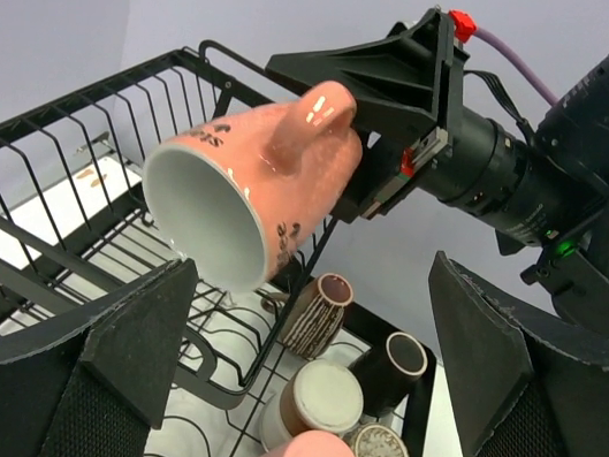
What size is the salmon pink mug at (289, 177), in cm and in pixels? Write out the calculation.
Actual size ≈ 9.7 cm
Endpoints: (164, 235), (360, 145)
Apparent size = √((360 − 164)² + (235 − 145)²) = 216 px
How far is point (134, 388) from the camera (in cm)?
10.9
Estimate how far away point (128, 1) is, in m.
0.54
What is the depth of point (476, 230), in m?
0.55
